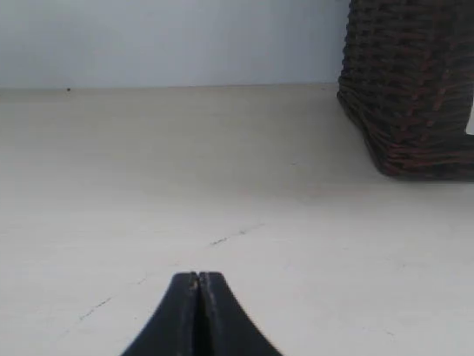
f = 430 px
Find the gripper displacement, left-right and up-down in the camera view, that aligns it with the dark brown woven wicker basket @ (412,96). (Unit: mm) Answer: Right 200 millimeters; up 13 millimeters
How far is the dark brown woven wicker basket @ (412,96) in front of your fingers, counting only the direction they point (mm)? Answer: Around 303 millimeters
